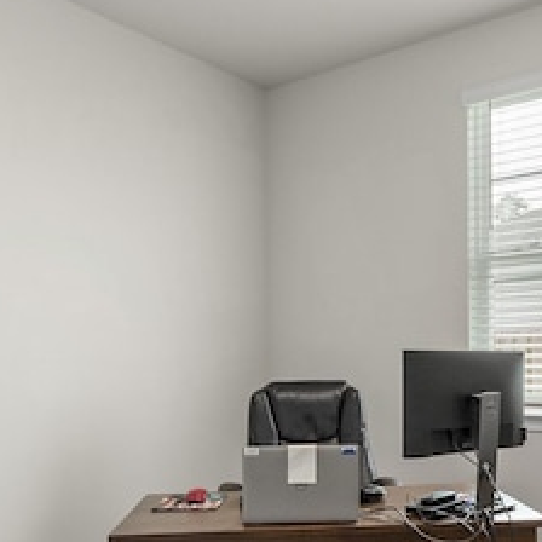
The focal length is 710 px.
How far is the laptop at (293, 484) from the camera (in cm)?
201.0
